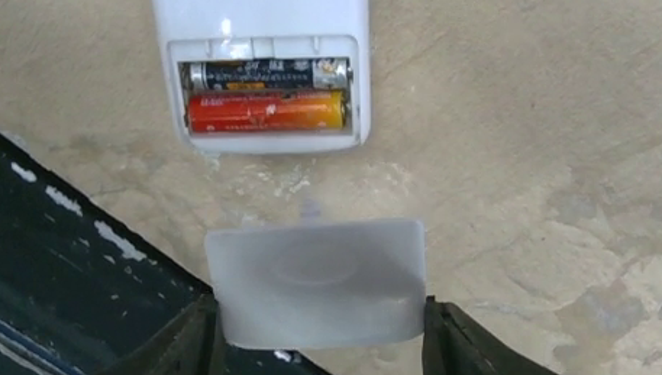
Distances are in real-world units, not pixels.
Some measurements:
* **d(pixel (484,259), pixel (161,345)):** 12 centimeters
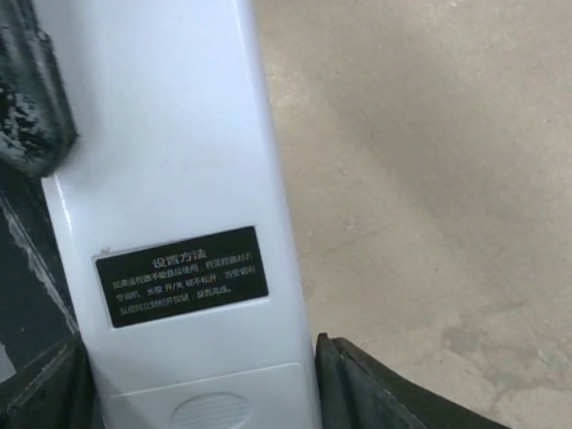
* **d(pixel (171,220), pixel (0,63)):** 5 centimeters
